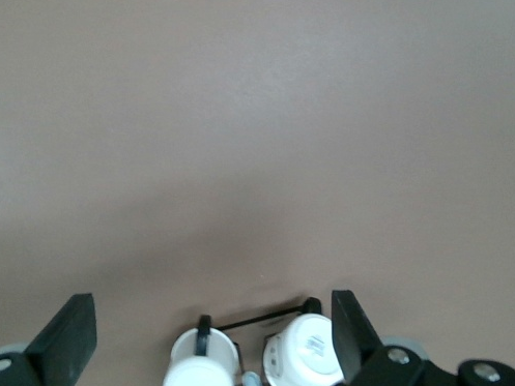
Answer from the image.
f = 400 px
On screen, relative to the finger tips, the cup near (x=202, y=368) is lower.
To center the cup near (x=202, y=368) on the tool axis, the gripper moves 1.3 inches to the left and 9.5 inches down.
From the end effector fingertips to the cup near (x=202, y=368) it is 15.2 inches.
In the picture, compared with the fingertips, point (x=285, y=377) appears lower.
